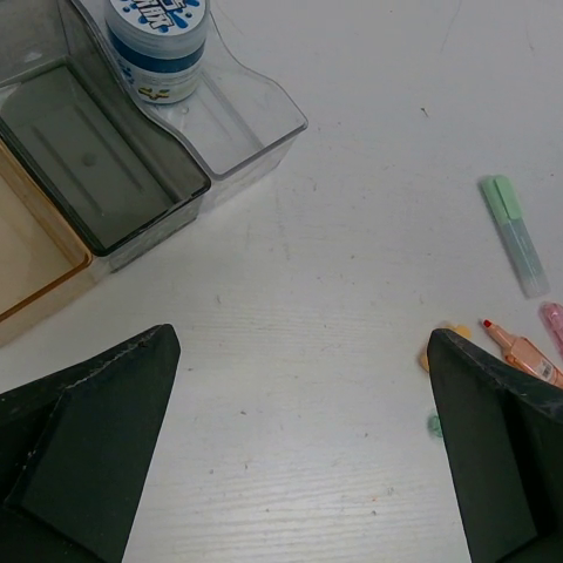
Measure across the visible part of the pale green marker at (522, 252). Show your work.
True size ≈ 11.6 cm
Edges: (493, 177), (539, 296)
Apparent size = √((539 − 493)² + (296 − 177)²) = 128 px
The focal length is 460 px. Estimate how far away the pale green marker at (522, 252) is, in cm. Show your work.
Distance from the camera = focal length × true size / apparent size = 460 × 11.6 / 128 = 41.7 cm
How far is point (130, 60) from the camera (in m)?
0.297
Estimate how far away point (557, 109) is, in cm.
48.5
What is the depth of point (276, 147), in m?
0.306
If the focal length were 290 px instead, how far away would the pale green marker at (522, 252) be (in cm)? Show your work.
Distance from the camera = focal length × true size / apparent size = 290 × 11.6 / 128 = 26.3 cm
